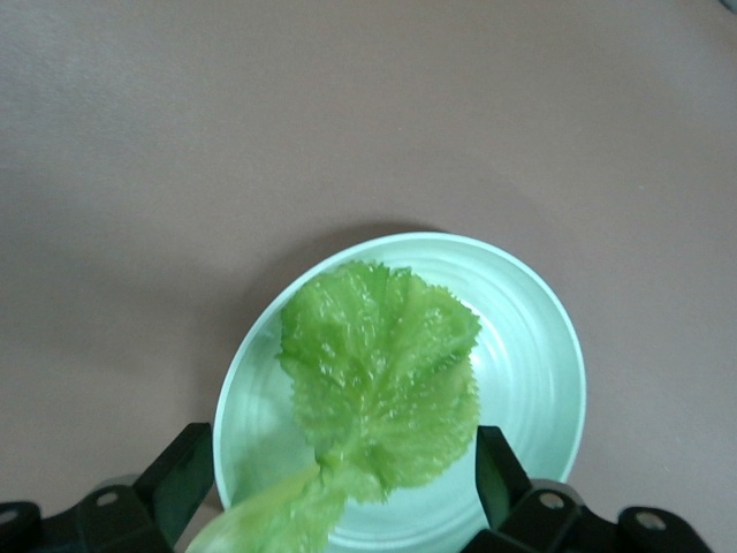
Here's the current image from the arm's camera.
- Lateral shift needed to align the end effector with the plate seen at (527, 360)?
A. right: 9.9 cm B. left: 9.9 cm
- A
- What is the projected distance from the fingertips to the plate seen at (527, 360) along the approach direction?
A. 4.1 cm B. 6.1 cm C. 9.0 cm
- C
